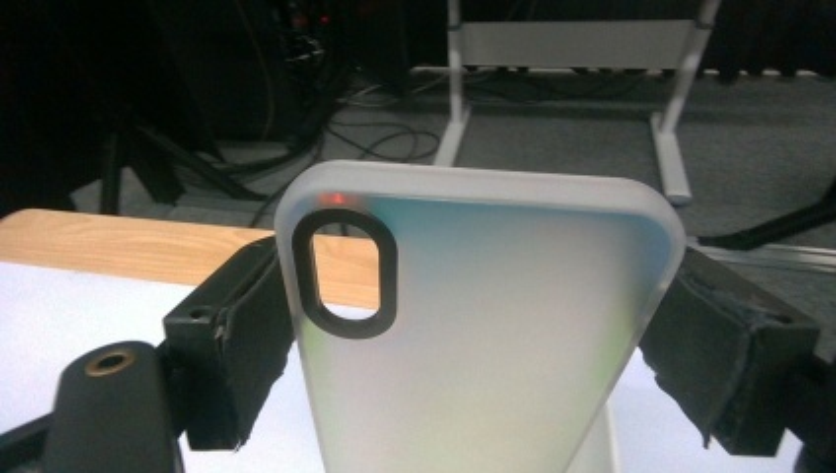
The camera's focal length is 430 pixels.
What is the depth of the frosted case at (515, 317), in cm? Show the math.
Actual span ≈ 6.5 cm
Opposite edges: (292, 317), (651, 317)
Apparent span = 651 - 292 = 359 px
Depth = focal length × actual span / apparent span = 430 × 6.5 / 359 = 7.8 cm
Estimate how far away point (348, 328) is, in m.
0.08
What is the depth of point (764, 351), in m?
0.06
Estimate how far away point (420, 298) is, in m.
0.07
